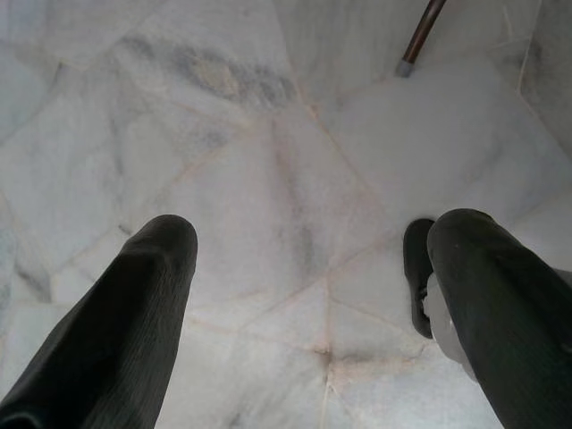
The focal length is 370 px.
(1) Where along the depth axis is the point at (250, 333), counting from the camera? Give it in centimetres. No need to be exact. Number only.
Solution: 65
(2) Find the floor. Give the pixel, then the depth in centimetres.
Solution: (269, 134), 65 centimetres
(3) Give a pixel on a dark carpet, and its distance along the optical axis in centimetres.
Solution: no dark carpet in view
